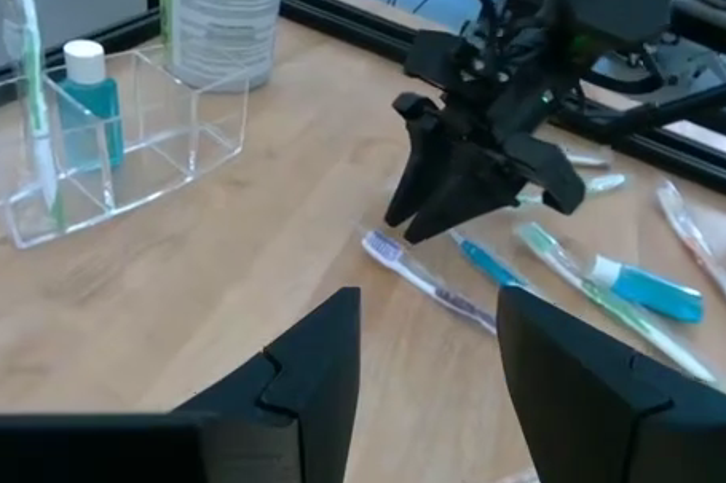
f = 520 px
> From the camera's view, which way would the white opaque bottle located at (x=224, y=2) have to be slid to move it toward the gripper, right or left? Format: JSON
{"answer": "right"}
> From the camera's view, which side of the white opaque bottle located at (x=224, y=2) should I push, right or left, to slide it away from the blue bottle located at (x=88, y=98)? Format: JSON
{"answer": "left"}
